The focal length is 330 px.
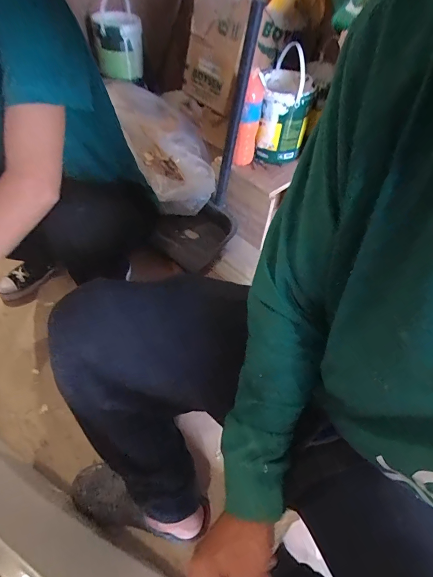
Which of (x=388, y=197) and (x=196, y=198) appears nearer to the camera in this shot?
(x=388, y=197)

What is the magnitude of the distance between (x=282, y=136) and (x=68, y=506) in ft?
3.417

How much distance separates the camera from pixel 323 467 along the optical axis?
1.184 ft

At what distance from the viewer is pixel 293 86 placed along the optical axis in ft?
3.253

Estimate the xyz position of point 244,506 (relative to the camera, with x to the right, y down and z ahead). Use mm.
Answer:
(30, 231, 345)

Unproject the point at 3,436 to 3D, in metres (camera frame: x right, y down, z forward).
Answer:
(-0.449, 0.312, 0.686)

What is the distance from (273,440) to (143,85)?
53.45 inches

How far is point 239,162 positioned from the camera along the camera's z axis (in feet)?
3.311

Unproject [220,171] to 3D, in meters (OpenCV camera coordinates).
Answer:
(0.014, -0.366, 1.019)

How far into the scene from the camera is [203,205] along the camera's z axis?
1.070 metres

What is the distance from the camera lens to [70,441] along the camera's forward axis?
700mm

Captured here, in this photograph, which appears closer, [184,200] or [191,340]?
[191,340]

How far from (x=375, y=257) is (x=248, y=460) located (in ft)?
0.807

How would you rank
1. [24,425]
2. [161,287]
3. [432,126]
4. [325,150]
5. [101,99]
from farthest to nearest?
[24,425], [101,99], [161,287], [325,150], [432,126]

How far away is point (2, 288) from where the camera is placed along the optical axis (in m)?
0.926

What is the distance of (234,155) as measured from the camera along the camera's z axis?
98.4 cm

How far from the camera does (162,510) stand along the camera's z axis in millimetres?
528

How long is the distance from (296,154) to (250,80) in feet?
0.882

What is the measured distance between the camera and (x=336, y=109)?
0.758ft

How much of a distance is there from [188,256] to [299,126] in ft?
1.683

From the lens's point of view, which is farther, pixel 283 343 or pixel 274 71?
pixel 274 71

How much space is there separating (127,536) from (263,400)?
0.450 meters

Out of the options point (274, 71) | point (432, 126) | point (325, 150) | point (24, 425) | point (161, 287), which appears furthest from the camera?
point (274, 71)
